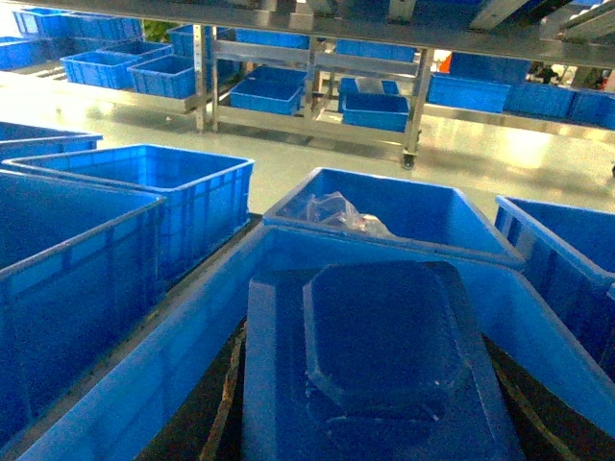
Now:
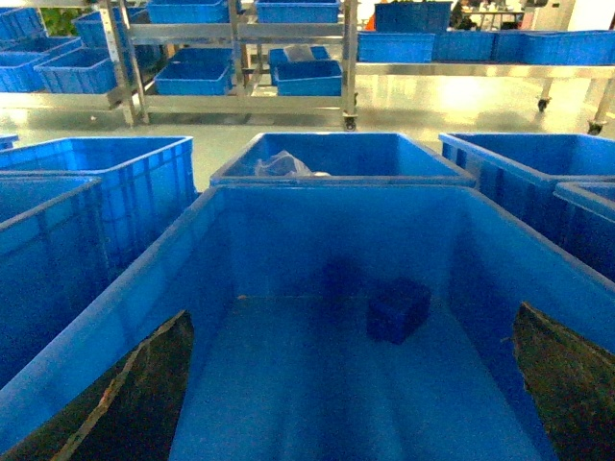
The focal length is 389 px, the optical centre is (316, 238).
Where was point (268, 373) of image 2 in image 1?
hidden
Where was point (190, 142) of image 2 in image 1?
[251, 166]
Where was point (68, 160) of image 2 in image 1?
[140, 164]
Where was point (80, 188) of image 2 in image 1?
[146, 207]
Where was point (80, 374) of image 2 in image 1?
[118, 414]
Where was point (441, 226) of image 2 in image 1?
[481, 303]
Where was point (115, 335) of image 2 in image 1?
[154, 377]
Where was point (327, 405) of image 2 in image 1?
out of view
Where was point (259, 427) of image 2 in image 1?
out of view
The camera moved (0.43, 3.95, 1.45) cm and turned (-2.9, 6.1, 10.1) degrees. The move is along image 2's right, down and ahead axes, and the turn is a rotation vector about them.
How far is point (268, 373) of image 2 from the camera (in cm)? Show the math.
Match in image 1: hidden, so can't triangulate
Estimated depth ≈ 40.2 cm
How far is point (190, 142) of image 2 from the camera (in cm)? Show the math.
Match in image 1: (251, 166)
Lens distortion: small
With the camera's turn undone = (251, 166) rotated by (2.9, -6.1, -10.1) degrees = (193, 160)
Parallax in y = 160 - 142 = 18 px
Pixels from centre = 160 - 238 = -78 px
Depth = (focal length × move down - pixels from centre × move ahead) / parallax = (389 × 3.95 - (-78) × 1.45) / 18 = (1536.55 - (-113.1)) / 18 = 1649.65 / 18 = 91.6 cm
